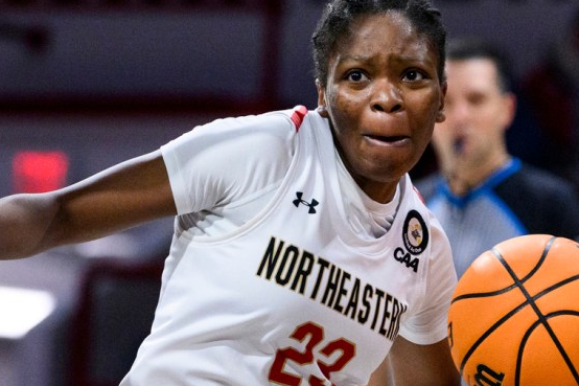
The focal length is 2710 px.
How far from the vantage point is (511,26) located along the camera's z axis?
1772cm

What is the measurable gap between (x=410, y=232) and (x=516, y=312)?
257 millimetres

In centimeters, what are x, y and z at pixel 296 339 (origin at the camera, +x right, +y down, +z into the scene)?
(1, 27, 492)

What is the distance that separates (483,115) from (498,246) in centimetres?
274

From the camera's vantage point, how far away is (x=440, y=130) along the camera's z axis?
826 centimetres

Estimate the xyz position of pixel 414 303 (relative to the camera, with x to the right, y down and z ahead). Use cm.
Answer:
(25, 22, 533)

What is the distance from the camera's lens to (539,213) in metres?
8.03

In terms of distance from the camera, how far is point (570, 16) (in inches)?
687

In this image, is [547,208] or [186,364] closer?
[186,364]

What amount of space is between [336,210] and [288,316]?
252 millimetres

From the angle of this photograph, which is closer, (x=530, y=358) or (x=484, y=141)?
(x=530, y=358)

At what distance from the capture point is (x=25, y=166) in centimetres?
1706

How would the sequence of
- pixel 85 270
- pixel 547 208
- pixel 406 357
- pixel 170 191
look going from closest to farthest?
pixel 170 191 < pixel 406 357 < pixel 547 208 < pixel 85 270

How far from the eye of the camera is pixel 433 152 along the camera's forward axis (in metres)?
16.5

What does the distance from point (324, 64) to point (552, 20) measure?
12584 mm

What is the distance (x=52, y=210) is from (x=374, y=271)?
2.34 feet

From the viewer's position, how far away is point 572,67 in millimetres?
16490

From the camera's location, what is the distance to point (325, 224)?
4.98 metres

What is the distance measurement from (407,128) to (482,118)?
11.0ft

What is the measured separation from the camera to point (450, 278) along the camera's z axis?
555 cm

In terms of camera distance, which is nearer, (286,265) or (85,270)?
(286,265)

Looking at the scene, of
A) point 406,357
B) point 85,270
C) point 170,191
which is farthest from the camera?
point 85,270

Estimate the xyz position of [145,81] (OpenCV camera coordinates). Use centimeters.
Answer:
(-100, -78, 1879)
